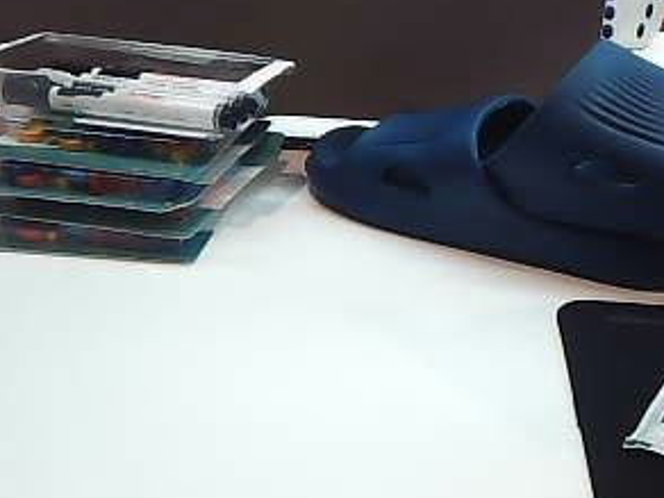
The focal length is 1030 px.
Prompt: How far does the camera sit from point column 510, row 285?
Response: Roughly 22.4 inches.

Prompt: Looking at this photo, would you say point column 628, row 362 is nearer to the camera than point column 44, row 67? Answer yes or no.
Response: Yes.

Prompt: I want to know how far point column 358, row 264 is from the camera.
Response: Roughly 23.3 inches from the viewpoint.

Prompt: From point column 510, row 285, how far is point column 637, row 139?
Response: ~4.1 inches

